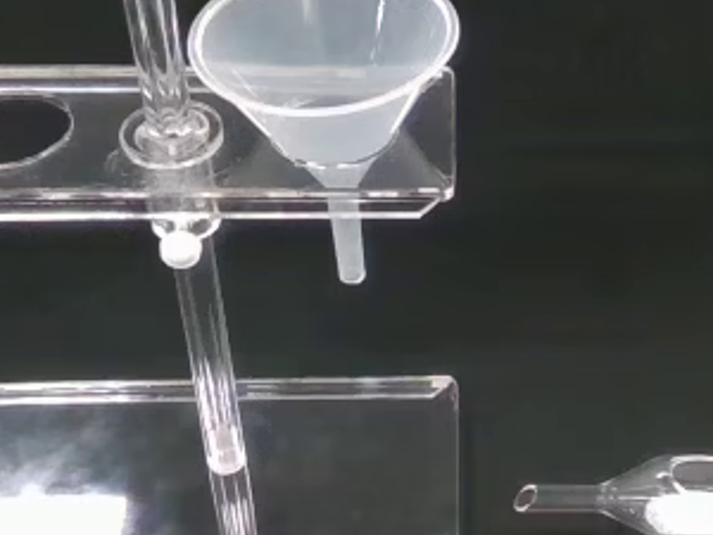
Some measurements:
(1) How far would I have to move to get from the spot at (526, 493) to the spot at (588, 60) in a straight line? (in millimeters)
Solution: 327 millimeters
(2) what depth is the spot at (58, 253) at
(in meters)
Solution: 0.749 meters
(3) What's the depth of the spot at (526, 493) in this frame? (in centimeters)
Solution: 62.0 centimeters
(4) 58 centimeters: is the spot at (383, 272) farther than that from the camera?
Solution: yes
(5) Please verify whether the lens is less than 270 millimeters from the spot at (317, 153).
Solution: no
